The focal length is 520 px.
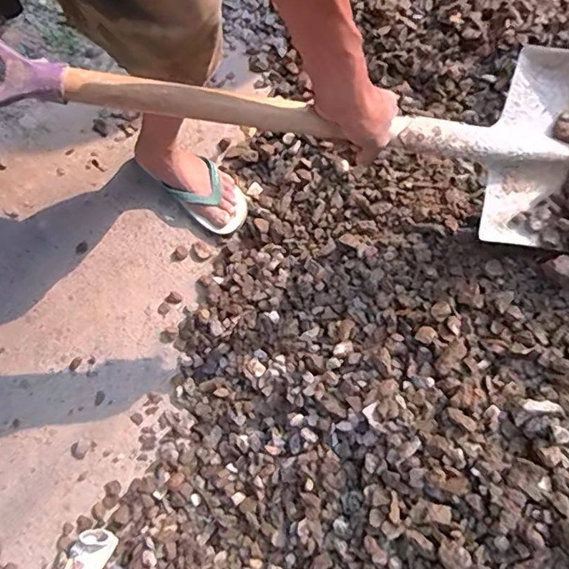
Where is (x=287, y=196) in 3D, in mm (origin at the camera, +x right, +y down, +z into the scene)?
(4, -168, 982)

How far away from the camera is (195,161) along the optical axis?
0.998 meters

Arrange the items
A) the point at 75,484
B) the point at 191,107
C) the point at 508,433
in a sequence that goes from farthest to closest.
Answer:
the point at 75,484, the point at 508,433, the point at 191,107

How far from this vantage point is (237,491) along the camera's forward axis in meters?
0.818

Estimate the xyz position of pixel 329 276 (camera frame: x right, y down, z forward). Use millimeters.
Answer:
(71, -13, 852)

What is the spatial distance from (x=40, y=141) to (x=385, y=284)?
778 mm

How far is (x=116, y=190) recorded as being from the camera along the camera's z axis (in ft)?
3.377

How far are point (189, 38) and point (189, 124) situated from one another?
1.549ft

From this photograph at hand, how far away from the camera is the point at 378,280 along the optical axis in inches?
31.52

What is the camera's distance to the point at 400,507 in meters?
0.668

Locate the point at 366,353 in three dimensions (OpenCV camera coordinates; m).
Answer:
(0.118, 0.099, 0.770)

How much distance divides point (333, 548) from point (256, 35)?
0.999 m

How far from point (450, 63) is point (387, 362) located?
51.0cm

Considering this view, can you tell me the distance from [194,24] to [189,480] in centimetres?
69.0

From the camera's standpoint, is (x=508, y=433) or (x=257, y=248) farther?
(x=257, y=248)

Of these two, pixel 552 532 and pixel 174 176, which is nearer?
pixel 552 532

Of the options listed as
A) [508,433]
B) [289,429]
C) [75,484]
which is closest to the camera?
[508,433]

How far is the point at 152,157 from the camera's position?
101.5 centimetres

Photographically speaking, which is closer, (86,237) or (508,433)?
(508,433)

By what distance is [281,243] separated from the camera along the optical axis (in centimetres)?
94.5

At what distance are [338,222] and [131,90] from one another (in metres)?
0.454

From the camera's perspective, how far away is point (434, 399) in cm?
69.3

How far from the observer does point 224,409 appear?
886 millimetres
